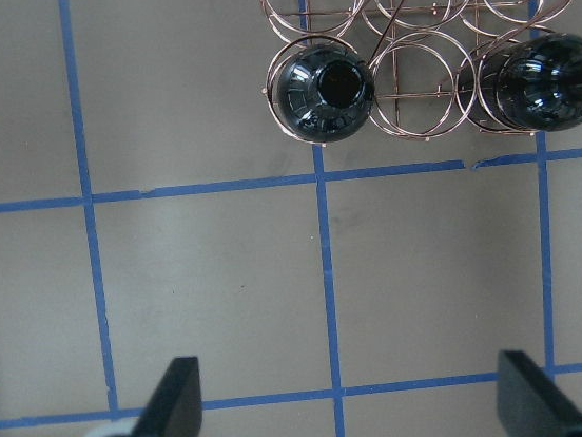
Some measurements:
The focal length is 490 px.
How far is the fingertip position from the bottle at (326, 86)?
Roughly 5.8in.

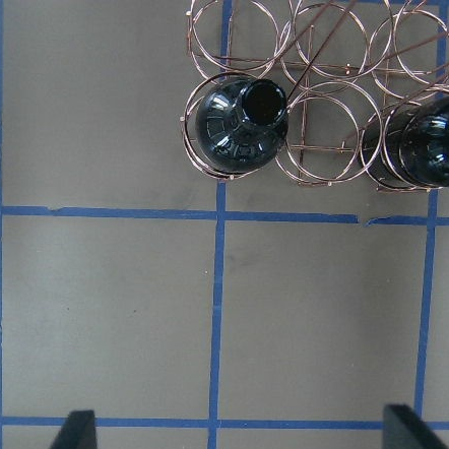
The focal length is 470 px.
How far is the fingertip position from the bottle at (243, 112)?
Roughly 6.6in.

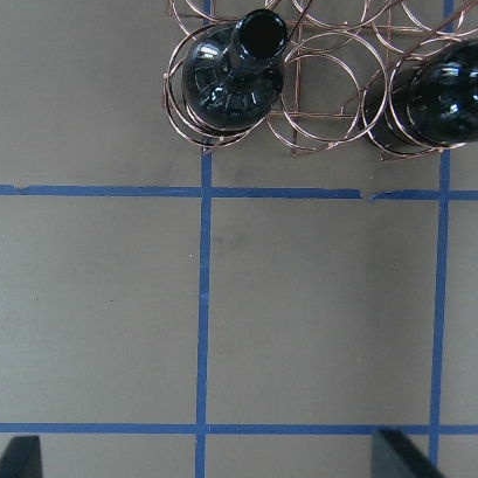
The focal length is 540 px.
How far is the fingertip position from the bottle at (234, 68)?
Roughly 9.0in.

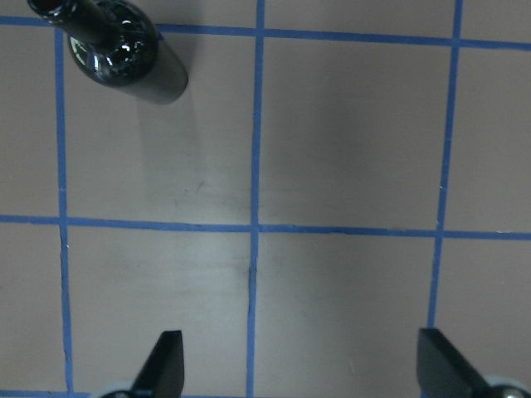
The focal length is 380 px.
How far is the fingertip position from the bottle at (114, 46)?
Roughly 9.8in.

